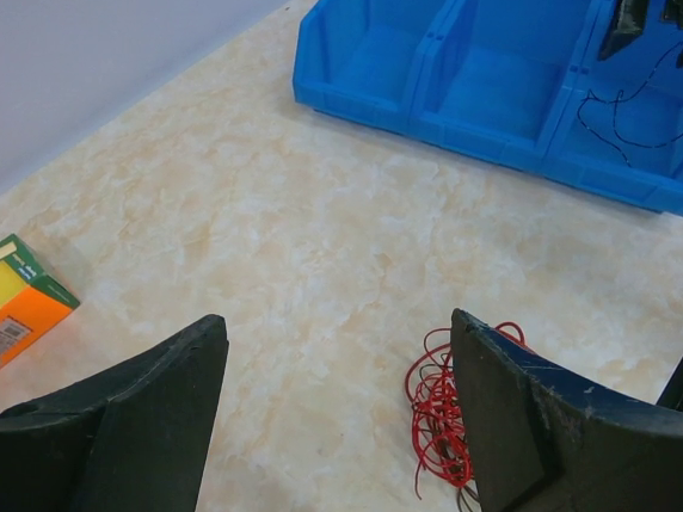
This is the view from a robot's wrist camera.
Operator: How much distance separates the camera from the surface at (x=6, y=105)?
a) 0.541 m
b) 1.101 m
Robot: a) 0.541 m
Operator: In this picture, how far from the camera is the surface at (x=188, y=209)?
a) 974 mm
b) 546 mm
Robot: b) 546 mm
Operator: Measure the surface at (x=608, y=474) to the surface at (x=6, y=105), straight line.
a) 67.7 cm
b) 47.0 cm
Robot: a) 67.7 cm
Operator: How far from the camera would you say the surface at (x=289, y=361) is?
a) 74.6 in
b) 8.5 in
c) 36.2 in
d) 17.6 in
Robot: d) 17.6 in
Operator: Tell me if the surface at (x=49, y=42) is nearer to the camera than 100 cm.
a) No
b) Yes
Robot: b) Yes
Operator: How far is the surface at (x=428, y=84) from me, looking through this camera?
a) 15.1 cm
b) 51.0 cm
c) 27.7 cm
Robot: b) 51.0 cm
